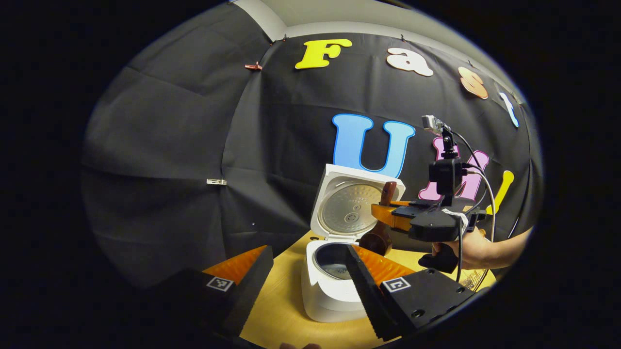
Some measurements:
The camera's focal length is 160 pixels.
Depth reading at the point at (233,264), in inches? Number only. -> 3.8
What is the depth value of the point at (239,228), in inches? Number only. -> 27.9
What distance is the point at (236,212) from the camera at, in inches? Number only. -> 27.5
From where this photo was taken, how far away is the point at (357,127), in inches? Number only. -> 22.6
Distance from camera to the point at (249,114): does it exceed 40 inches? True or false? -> False.
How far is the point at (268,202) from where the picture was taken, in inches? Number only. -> 29.9
